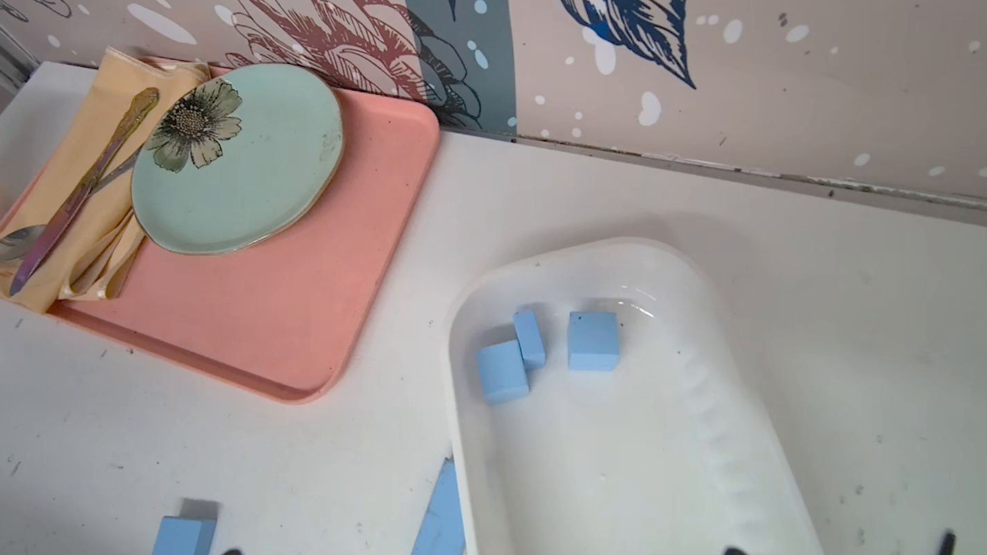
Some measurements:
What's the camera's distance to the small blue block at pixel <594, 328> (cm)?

30.3

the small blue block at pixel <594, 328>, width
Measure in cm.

3.2

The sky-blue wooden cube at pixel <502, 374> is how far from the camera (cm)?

29.9

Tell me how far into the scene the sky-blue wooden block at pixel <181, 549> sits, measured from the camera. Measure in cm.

30.1

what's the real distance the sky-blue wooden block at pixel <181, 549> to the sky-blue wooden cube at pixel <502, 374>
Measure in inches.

9.2

